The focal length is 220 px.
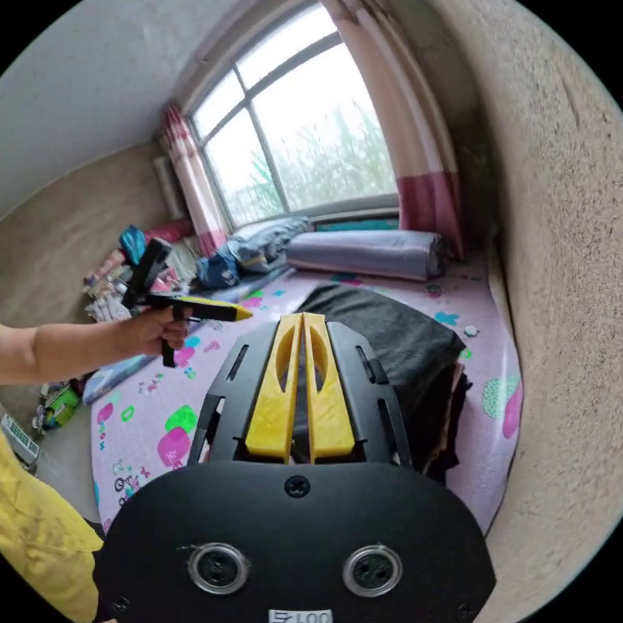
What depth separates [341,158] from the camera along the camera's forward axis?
4.761ft

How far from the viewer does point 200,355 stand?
1023mm

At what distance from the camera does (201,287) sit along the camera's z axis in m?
1.745

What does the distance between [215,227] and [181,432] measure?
2703 millimetres

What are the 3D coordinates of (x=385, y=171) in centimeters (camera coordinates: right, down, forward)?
(54.3, -99.3, 132.7)

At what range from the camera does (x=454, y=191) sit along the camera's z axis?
3.044 ft

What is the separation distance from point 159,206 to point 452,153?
12.553 ft

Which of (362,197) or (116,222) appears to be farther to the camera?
(116,222)

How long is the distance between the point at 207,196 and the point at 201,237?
0.581 metres

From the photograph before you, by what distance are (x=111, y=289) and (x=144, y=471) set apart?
226.3cm

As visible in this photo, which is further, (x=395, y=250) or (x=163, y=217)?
(x=163, y=217)

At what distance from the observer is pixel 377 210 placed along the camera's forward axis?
56.63 inches

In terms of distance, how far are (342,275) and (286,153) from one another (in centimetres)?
131.4

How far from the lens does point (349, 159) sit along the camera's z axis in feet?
4.668

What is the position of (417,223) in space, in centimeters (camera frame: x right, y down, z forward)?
(62.3, -50.9, 113.6)

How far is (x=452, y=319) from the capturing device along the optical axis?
2.505 feet

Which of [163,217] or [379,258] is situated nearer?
[379,258]

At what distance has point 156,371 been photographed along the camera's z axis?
0.982 m

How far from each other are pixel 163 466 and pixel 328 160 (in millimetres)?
2106

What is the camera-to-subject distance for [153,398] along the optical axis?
2.623 feet

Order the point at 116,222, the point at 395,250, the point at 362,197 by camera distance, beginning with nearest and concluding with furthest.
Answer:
the point at 395,250 < the point at 362,197 < the point at 116,222

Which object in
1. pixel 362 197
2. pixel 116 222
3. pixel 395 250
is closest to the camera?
pixel 395 250

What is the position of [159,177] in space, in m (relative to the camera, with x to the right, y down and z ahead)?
(-2.322, -2.132, 2.512)
